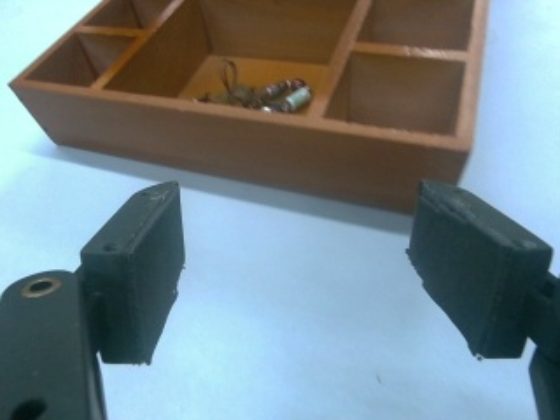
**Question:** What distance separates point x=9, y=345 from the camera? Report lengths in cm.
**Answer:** 5.3 cm

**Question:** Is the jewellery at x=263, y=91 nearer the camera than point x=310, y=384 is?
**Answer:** no

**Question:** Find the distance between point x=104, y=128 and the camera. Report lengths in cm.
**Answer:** 22.7 cm

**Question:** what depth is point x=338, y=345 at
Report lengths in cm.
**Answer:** 16.2 cm

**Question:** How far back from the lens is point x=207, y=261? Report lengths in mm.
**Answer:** 195 mm

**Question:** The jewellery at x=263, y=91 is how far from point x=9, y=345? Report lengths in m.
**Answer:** 0.216 m

